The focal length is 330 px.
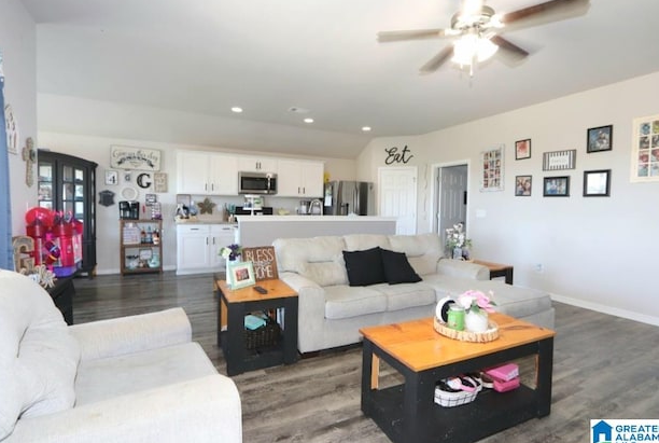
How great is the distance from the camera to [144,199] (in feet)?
18.7

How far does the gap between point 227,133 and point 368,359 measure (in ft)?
16.4

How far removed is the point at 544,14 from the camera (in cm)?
188

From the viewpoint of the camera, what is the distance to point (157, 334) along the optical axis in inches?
67.6

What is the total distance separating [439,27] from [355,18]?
685 mm

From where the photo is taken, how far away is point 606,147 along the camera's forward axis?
3.81 metres

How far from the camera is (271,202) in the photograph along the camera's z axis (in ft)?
22.0

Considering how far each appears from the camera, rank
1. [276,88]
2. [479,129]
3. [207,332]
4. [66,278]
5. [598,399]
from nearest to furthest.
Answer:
[598,399] → [66,278] → [207,332] → [276,88] → [479,129]

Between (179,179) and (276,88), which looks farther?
(179,179)

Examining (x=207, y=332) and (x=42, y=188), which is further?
(x=42, y=188)

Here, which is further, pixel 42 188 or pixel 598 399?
pixel 42 188

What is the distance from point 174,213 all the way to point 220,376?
535cm

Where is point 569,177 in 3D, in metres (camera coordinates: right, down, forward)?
(2.98, -0.55, 4.17)

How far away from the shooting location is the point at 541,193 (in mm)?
4474

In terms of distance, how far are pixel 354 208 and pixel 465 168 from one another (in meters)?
2.26

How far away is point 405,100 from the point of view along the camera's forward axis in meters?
4.36

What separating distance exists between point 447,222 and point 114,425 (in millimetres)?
6117

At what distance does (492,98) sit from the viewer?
4235mm

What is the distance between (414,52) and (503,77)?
4.11ft

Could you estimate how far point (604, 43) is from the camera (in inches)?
111

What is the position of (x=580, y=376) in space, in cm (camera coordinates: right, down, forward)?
(178, 110, 239)

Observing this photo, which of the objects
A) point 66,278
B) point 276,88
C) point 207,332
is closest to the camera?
point 66,278

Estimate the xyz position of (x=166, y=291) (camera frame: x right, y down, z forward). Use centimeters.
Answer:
(-222, 95, 448)
